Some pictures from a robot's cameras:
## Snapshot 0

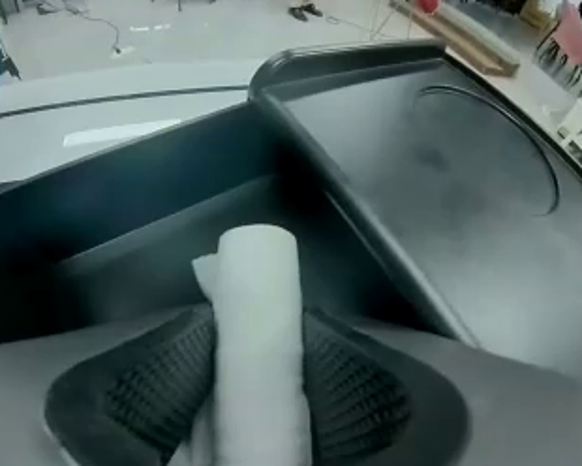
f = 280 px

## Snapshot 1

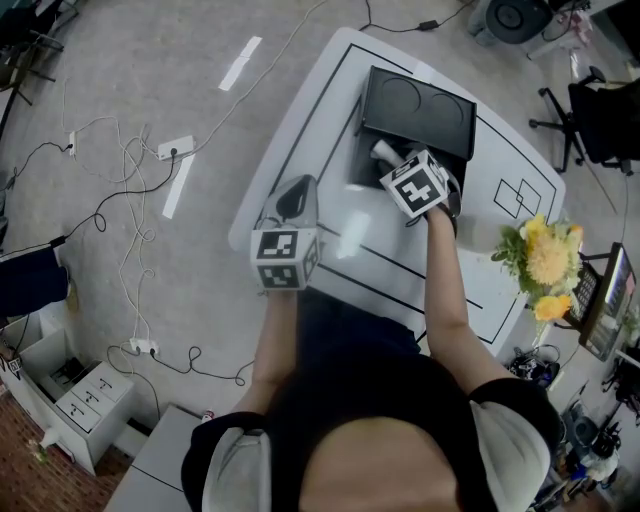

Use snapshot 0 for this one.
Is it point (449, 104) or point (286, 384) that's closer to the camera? Point (286, 384)
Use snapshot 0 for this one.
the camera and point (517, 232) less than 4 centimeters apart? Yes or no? No
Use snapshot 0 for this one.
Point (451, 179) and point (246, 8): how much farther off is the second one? 198.7 centimeters
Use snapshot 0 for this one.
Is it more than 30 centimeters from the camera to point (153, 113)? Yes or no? No
